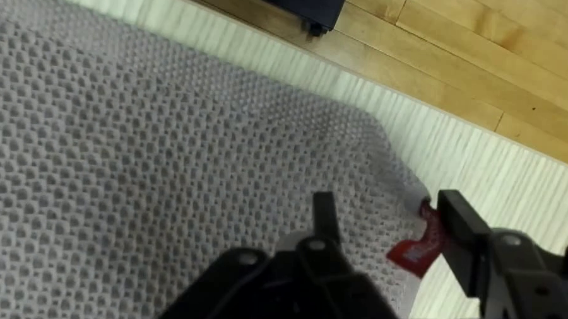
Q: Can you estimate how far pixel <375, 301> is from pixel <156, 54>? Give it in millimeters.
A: About 147mm.
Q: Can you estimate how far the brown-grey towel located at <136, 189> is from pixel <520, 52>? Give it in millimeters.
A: About 920mm.
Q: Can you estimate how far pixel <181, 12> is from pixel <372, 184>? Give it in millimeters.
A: About 111mm.
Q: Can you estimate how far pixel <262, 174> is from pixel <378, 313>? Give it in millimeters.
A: About 121mm.
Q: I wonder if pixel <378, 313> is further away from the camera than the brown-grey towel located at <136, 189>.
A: No.
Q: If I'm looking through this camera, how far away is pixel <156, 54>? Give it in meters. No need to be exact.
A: I'd estimate 0.20m.
